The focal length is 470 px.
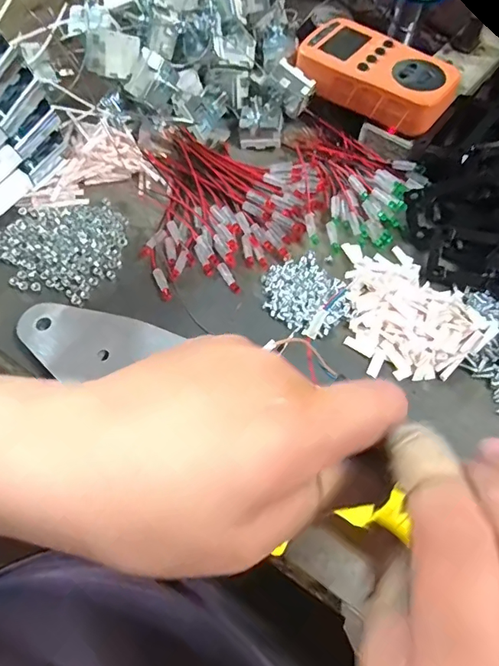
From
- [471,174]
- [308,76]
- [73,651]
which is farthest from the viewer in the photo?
[308,76]

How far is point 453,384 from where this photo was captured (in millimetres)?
327

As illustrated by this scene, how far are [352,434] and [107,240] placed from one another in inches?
10.98

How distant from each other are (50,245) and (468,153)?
33.2 centimetres

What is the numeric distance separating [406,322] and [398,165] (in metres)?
0.157

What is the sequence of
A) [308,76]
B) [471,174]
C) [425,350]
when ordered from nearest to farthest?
[425,350] < [471,174] < [308,76]

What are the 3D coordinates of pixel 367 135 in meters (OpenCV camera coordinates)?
(0.106, -0.177, 0.417)

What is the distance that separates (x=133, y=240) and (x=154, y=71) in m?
0.140

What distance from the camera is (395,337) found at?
0.331 meters

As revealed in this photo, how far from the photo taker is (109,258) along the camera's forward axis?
14.03 inches

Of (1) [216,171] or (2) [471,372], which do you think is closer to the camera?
(2) [471,372]

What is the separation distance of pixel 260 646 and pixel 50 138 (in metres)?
0.409

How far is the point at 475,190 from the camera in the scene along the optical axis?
362mm

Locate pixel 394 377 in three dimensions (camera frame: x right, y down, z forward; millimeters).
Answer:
(102, 31, 327)

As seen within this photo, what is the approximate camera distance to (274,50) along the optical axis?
419mm

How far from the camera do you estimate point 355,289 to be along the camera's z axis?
351 millimetres

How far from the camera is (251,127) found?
41.3cm

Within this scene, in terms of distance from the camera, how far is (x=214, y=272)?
0.356 m

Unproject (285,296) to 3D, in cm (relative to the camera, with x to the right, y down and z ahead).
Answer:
(2.7, -2.7, 34.8)

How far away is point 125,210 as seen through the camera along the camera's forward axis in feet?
1.249

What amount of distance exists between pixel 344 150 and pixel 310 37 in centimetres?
10.0

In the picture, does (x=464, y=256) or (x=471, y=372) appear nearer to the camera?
(x=471, y=372)

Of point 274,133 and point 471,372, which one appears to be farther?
point 274,133
